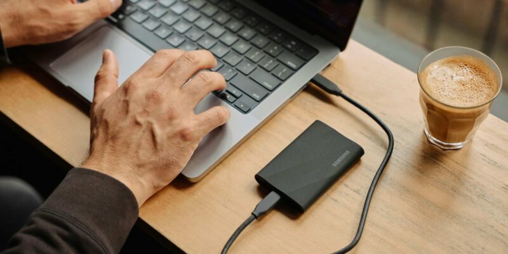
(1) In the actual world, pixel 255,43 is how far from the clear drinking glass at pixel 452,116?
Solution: 21.5 cm.
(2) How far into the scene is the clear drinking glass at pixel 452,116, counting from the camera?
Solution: 71.2 cm.
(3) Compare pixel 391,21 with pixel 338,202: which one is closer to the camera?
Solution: Pixel 338,202.
